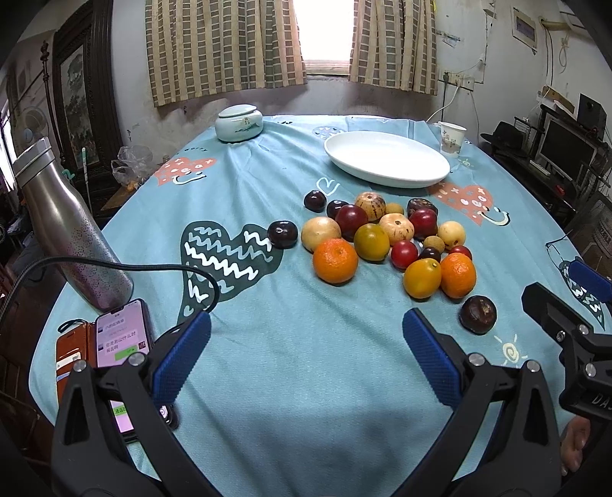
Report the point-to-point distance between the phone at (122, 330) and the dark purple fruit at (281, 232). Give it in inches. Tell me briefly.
Estimated: 8 inches.
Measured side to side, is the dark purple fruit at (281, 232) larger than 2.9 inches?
No
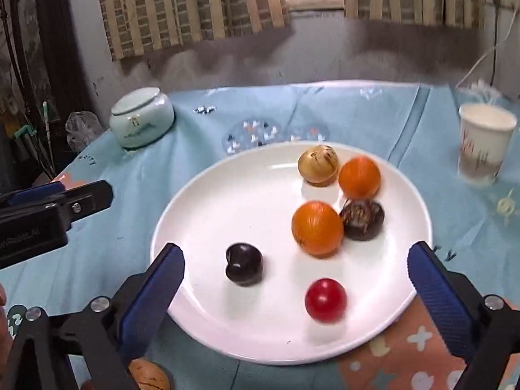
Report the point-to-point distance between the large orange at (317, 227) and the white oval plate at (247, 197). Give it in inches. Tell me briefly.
Estimated: 5 inches.
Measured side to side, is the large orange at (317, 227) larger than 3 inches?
No
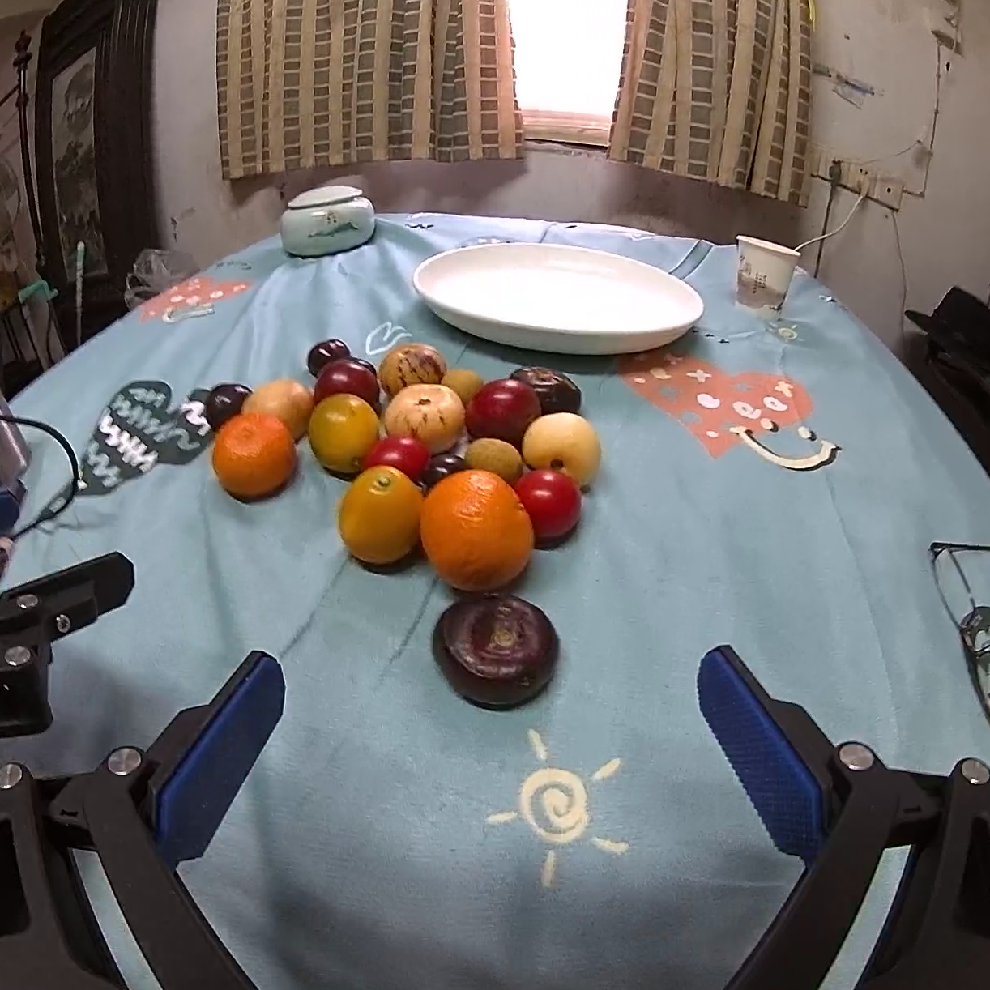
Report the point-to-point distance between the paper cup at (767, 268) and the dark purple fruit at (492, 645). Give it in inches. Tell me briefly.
Estimated: 19 inches.
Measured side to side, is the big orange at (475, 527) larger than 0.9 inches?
Yes
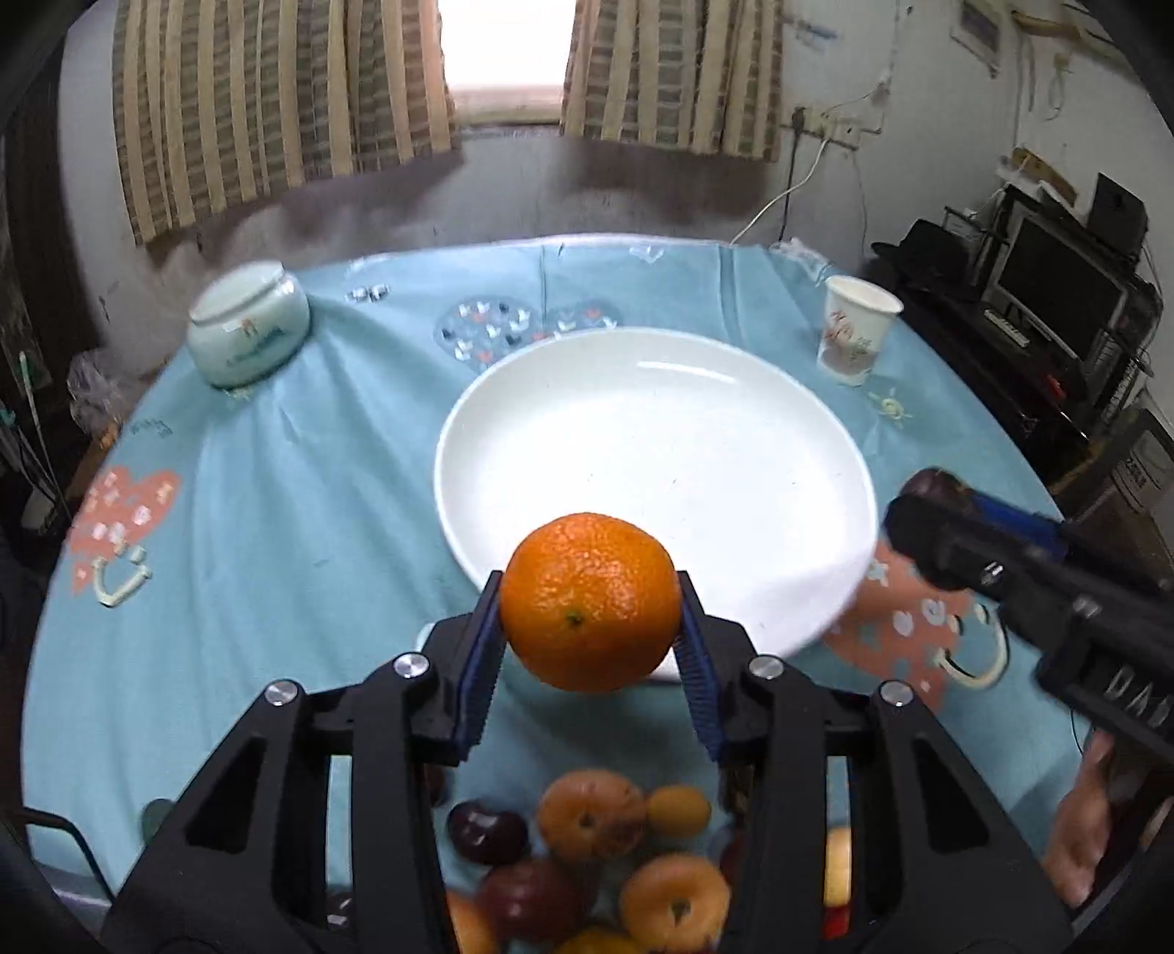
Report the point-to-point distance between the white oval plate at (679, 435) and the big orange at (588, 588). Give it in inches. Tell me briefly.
Estimated: 9 inches.
